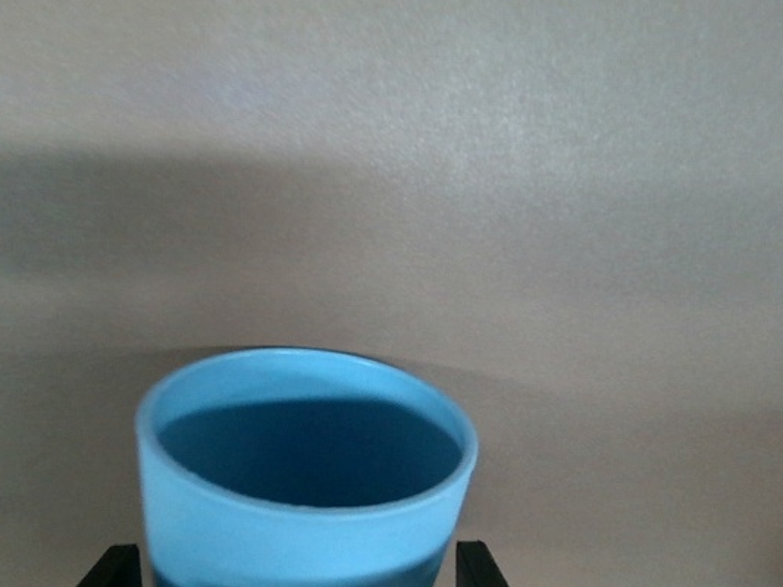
Q1. Estimate the gripper-frame move that brings the fingertips to the cup at (303, 540). I need it in inches.
A1. 0.1 inches to the right / 1.1 inches up / 1.9 inches back

